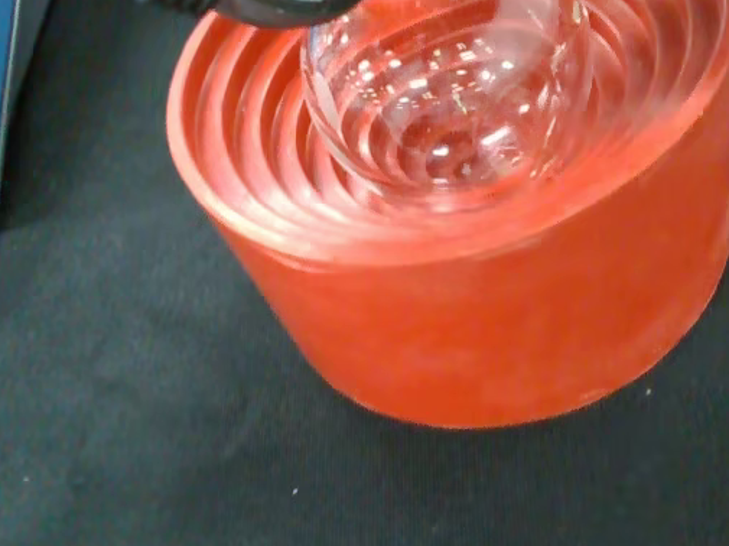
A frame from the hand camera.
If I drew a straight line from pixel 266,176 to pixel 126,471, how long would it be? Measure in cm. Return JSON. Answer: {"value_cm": 6.5}
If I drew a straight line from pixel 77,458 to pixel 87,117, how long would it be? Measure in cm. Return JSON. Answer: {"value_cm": 10.5}
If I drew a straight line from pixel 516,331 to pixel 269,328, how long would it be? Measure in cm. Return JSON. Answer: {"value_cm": 6.6}
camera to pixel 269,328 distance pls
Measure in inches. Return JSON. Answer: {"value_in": 7.1}
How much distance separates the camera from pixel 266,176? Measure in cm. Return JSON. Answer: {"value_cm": 15.0}
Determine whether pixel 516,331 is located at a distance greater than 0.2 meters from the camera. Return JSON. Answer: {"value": false}
